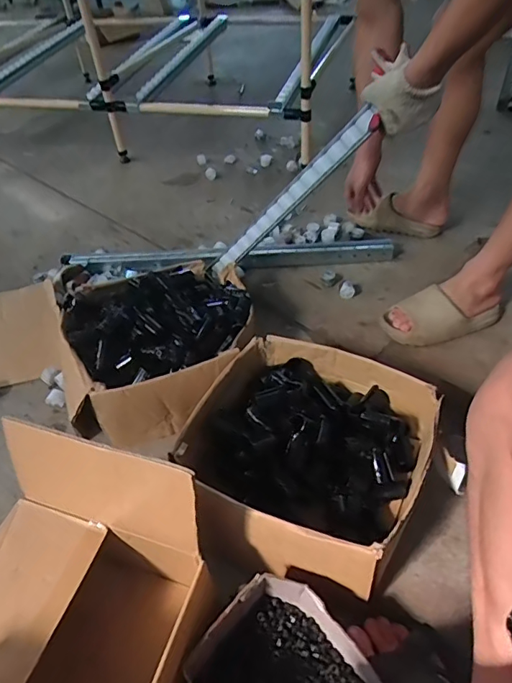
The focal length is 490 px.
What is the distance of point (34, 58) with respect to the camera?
2.191 meters

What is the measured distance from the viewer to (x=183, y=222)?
4.482ft

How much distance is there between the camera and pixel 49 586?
0.584 meters

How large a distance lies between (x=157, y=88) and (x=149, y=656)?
1638mm

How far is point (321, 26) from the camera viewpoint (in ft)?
5.528

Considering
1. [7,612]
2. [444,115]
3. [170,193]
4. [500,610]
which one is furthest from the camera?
[170,193]

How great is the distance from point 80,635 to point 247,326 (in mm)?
535

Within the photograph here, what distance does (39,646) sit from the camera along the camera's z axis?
548mm

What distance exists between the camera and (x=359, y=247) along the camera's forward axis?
46.53 inches

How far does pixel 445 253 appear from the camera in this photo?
1.204 metres

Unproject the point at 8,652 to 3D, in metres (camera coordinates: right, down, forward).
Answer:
(-0.275, 0.345, 0.542)

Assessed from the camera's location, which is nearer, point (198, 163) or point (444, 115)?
point (444, 115)

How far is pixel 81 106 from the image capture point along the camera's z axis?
5.181 feet

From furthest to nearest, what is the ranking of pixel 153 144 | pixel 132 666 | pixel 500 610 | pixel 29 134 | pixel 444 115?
pixel 29 134
pixel 153 144
pixel 444 115
pixel 132 666
pixel 500 610

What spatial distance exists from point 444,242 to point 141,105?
1027 millimetres

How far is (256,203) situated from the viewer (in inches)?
55.36

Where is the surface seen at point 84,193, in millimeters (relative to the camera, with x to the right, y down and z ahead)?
(-515, -445, 1468)

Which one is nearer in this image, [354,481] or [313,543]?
[313,543]

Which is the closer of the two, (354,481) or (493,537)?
(493,537)

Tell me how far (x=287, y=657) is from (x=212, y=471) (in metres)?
0.256

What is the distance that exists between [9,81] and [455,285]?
88.95 inches

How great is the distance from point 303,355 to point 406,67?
1.520 feet

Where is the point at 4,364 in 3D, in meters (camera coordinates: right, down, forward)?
(-0.522, 0.047, 1.015)
